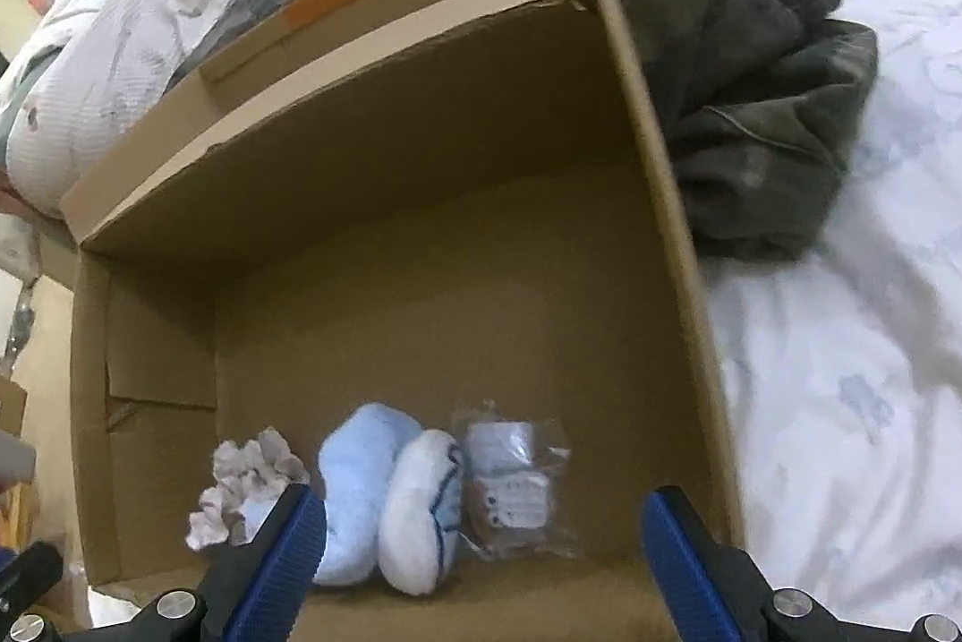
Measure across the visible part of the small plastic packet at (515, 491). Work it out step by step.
Real size ≈ 5.8 cm
Edge pixels: (510, 420), (521, 553)
Size in the image = √((521 − 510)² + (553 − 420)²) = 133 px
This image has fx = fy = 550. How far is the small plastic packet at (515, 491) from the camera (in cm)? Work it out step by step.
Depth = focal length × real size / size in the image = 550 × 5.8 / 133 = 24.0 cm
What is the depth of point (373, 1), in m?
0.296
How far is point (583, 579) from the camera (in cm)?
18.7
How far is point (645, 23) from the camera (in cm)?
19.6
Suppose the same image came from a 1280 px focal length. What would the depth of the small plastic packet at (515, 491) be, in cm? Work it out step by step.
Depth = focal length × real size / size in the image = 1280 × 5.8 / 133 = 55.8 cm
